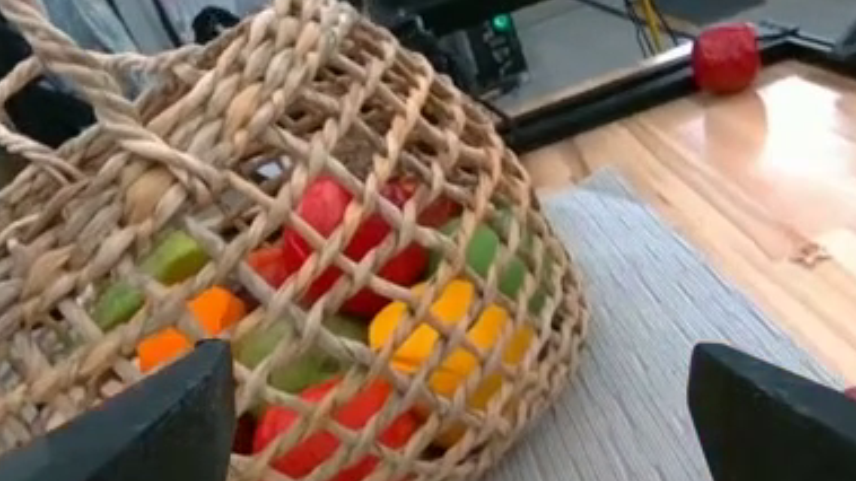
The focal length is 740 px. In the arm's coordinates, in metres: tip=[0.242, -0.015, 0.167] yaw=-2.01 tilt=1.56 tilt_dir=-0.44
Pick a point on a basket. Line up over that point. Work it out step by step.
Basket: at (254, 263)
Where the gripper would land: below the picture
Gap right in the picture ≈ -0.074 m
Gap up in the picture ≈ 0.143 m
Picture right, in the arm's axes = (cos(yaw), sin(yaw)) = (cos(-2.01), sin(-2.01)) = (-0.425, -0.905)
Picture up, in the arm's axes = (-sin(yaw), cos(yaw)) = (0.905, -0.425)
Move = gap right * picture right + gap up * picture up = -0.074 * (-0.425, -0.905) + 0.143 * (0.905, -0.425) = (0.161, 0.006) m
Goal = tip + move = (0.242, -0.015) + (0.161, 0.006) = (0.403, -0.009) m
Distance to move = sqrt(0.161^2 + 0.006^2) = 0.161 m
Lined up before moving (within 0.02 m)? 0.161 >= 0.02, so no
